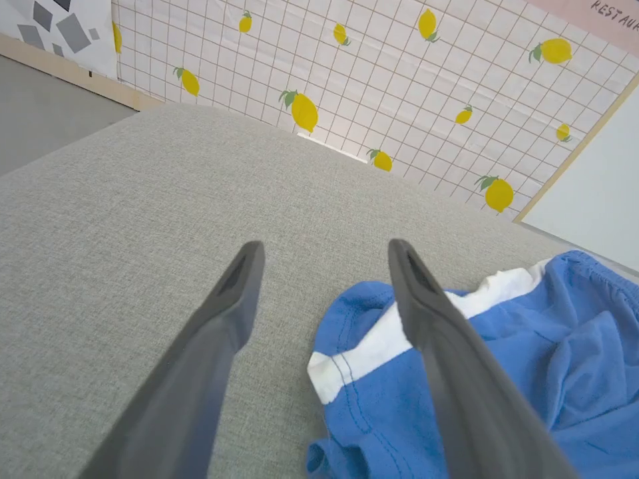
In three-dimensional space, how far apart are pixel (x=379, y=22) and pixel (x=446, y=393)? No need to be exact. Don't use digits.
Thirty-three inches.

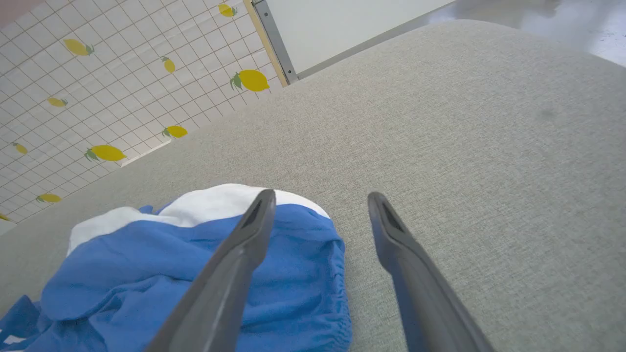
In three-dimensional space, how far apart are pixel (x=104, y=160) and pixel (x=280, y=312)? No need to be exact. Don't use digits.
Forty-one inches.

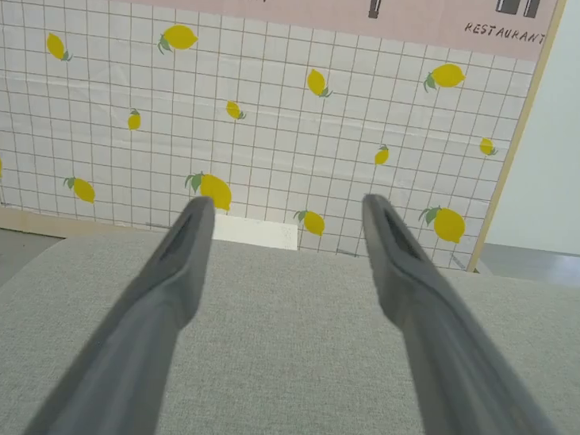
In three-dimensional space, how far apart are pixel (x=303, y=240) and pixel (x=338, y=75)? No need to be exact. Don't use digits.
Sixteen inches.

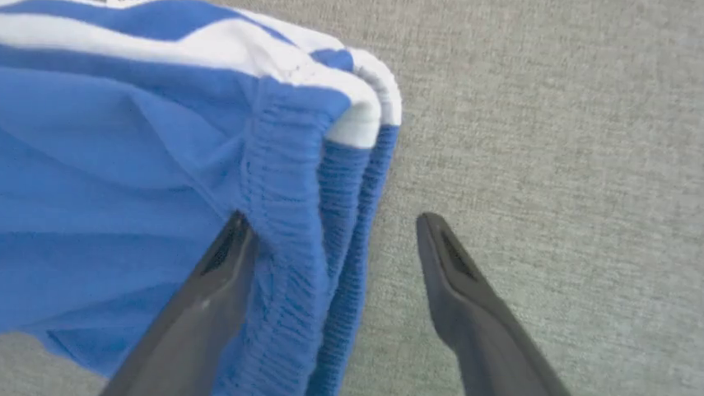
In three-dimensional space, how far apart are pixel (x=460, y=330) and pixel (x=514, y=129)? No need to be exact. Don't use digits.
Three inches.

